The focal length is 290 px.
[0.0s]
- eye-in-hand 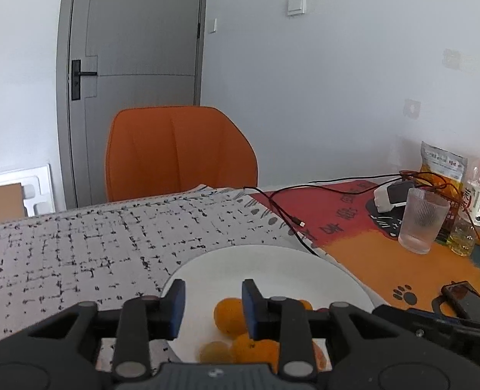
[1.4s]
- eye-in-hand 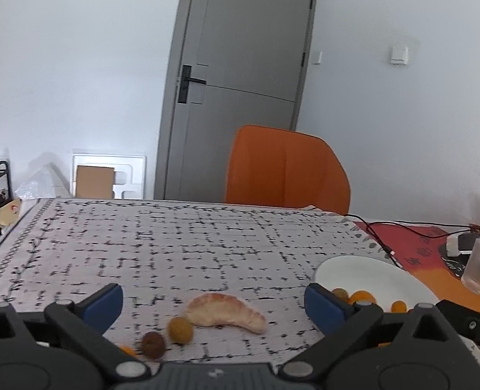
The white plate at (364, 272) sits 38.8 cm from the camera.
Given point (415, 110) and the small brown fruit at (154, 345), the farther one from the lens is point (415, 110).
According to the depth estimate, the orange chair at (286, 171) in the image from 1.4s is 93.9 cm from the camera.
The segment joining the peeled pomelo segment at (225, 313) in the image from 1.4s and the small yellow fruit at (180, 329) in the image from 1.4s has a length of 5.7 cm.
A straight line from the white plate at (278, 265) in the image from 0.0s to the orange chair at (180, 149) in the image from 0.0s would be 59.4 cm long.
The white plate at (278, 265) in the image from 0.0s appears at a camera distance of 32.0 cm.
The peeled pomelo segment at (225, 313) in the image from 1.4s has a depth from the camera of 28.1 cm.
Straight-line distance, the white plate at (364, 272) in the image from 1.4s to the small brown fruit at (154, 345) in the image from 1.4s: 31.3 cm.
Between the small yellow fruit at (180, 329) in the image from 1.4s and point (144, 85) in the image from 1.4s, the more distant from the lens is point (144, 85) in the image from 1.4s.
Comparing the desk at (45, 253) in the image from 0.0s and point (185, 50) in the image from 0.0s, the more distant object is point (185, 50) in the image from 0.0s.
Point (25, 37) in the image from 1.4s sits 115.7 cm from the camera.
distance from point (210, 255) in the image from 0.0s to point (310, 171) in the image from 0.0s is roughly 85.0 cm
